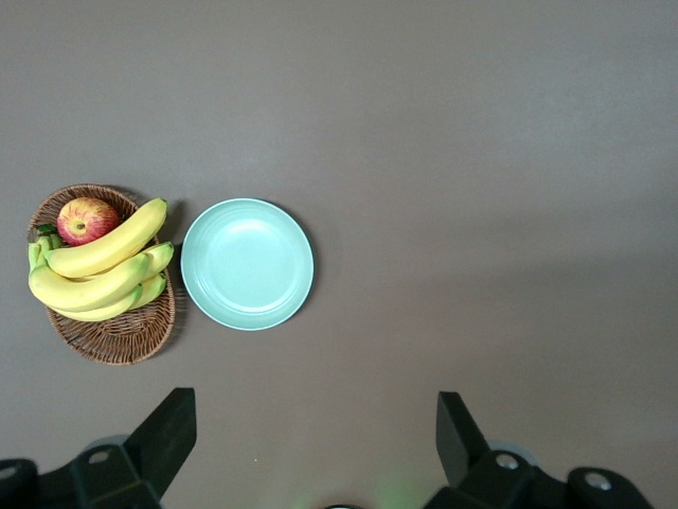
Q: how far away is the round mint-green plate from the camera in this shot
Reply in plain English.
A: 622mm or so.
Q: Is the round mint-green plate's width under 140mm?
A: no
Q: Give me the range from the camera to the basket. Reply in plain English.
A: 646mm, roughly.
